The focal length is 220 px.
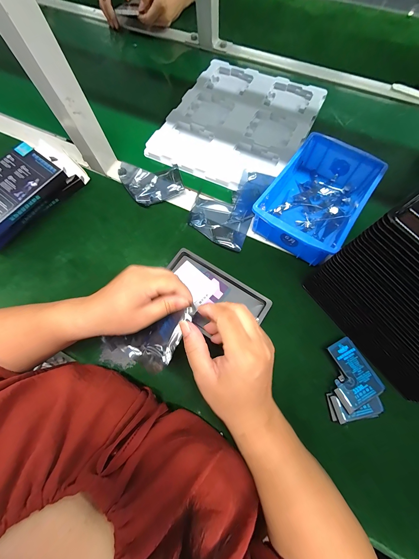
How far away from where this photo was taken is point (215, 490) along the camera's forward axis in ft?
0.668

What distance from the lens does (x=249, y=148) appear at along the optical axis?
0.442m

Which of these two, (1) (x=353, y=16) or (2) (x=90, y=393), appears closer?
(2) (x=90, y=393)

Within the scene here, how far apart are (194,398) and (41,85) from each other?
60.0 centimetres

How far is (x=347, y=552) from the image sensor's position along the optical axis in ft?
0.623

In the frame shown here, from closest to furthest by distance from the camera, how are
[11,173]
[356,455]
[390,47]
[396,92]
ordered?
[356,455]
[11,173]
[396,92]
[390,47]

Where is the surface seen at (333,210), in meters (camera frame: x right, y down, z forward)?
(0.213, -0.119, 0.379)

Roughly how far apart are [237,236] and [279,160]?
0.612 ft

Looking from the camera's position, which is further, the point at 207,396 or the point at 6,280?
the point at 6,280

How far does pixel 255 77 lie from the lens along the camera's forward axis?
500 millimetres

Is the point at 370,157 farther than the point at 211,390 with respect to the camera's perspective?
Yes

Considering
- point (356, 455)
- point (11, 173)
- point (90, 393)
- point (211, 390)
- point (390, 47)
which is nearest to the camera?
point (211, 390)

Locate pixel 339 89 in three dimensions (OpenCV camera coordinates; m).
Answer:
(0.286, -0.418, 0.485)

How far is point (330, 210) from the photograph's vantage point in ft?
1.251

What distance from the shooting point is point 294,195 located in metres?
0.394

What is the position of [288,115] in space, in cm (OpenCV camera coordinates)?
(16.6, -34.5, 46.4)

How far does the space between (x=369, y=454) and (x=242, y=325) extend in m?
0.248

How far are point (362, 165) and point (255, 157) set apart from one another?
187 mm

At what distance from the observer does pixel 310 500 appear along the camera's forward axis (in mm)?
198

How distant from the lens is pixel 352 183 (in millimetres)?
389

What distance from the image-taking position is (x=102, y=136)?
0.392 m

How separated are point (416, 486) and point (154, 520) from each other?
30.2 cm

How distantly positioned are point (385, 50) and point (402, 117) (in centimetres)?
27.7
